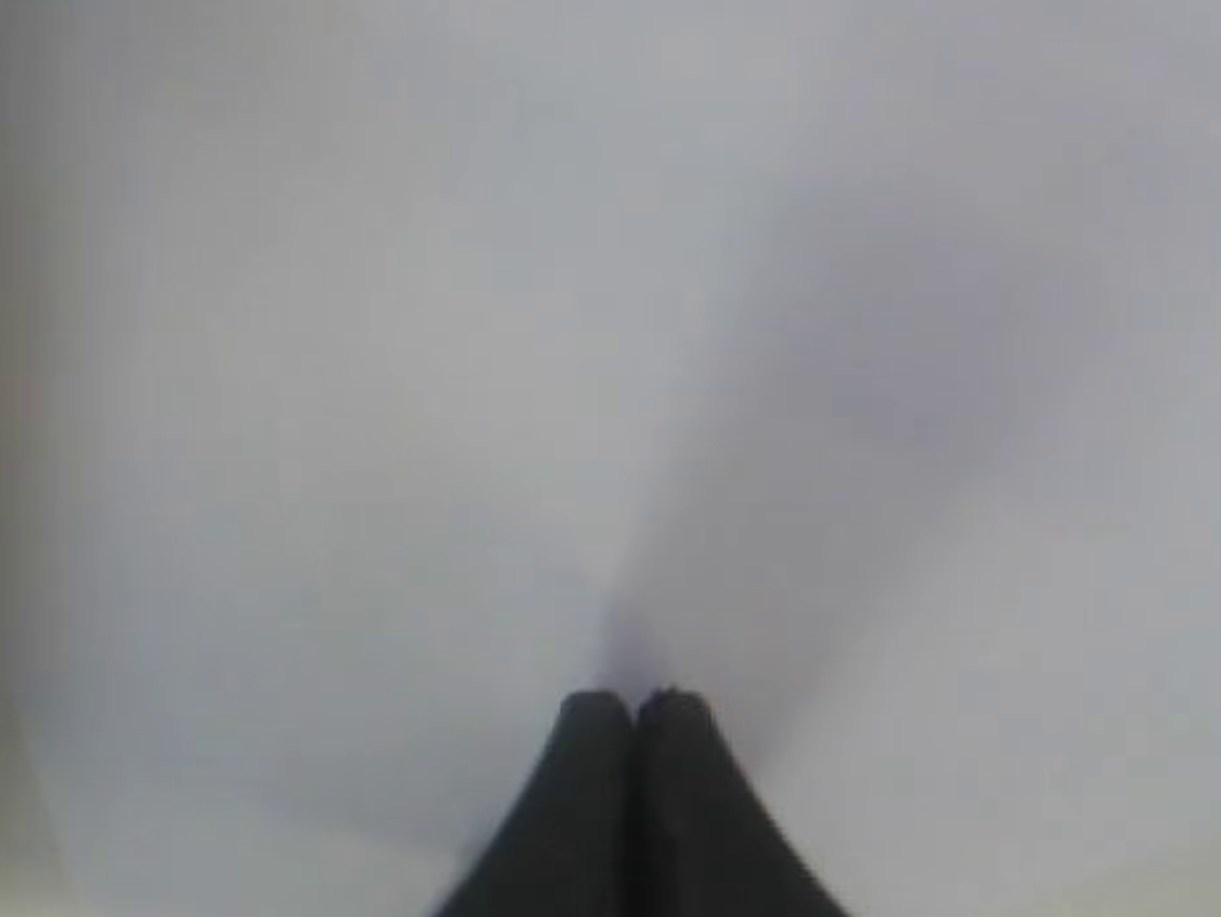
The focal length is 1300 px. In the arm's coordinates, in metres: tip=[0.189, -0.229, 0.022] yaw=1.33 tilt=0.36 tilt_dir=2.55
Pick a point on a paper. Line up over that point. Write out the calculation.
Paper: at (878, 310)
Going straight down, the gripper lands at: (623, 777)
Error right in the image ~ 0.024 m
Error up in the image ~ 0.045 m
Image right, in the arm's axes = (cos(yaw), sin(yaw)) = (cos(1.33), sin(1.33)) = (0.238, 0.971)
Image up, in the arm's axes = (-sin(yaw), cos(yaw)) = (-0.971, 0.238)
Move = error right * image right + error up * image up = 0.024 * (0.238, 0.971) + 0.045 * (-0.971, 0.238) = (-0.038, 0.034) m
Target = tip + move = (0.189, -0.229) + (-0.038, 0.034) = (0.151, -0.195) m
Length of the move = sqrt((-0.038)**2 + 0.034**2) = 0.051 m
Lined up before the move (within 0.02 m)? 0.051 >= 0.02, so no
